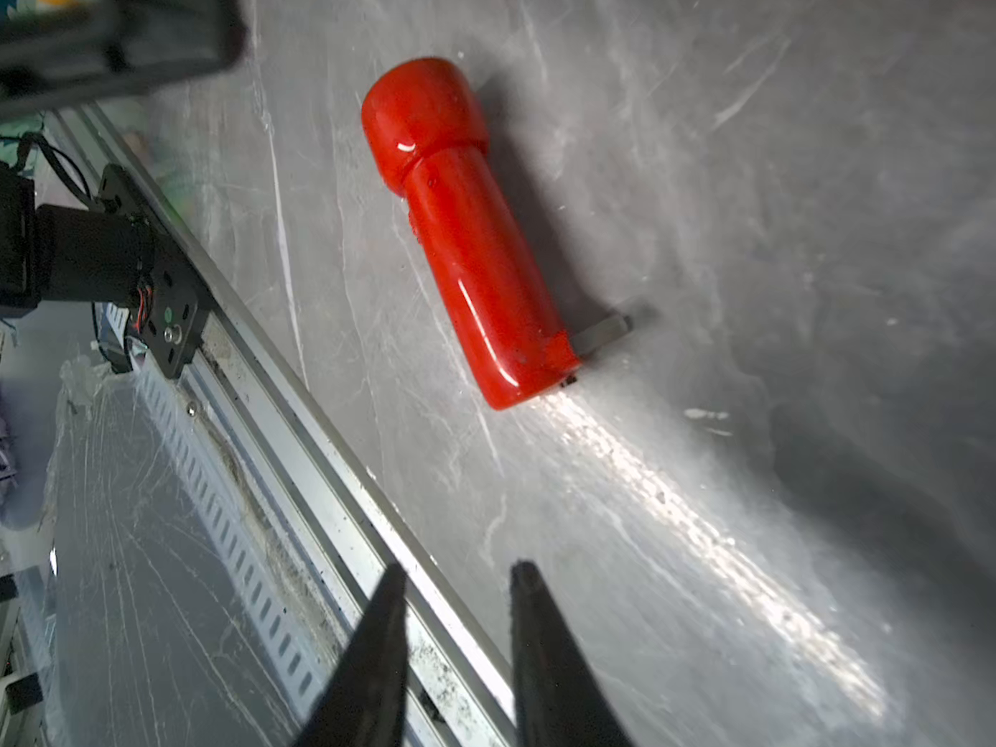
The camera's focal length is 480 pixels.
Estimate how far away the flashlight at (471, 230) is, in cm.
15.6
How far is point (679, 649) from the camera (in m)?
0.16
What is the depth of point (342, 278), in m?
0.25
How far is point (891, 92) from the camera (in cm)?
12.7
